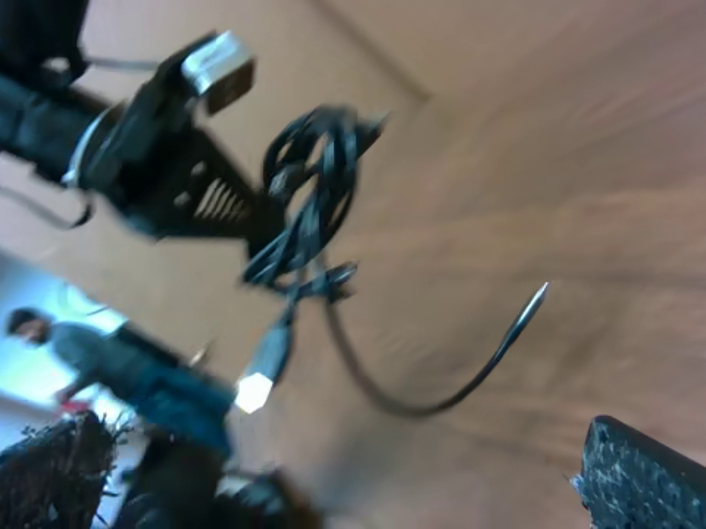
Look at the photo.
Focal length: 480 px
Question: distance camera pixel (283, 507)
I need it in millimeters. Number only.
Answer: 450

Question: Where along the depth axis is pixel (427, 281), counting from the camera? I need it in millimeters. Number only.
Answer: 537

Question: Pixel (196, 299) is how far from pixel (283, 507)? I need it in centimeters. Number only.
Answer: 59.7

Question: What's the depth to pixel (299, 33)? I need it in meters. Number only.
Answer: 1.025

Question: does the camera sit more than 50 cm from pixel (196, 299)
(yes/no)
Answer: Yes.

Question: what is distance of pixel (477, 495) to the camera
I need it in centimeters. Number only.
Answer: 30.2

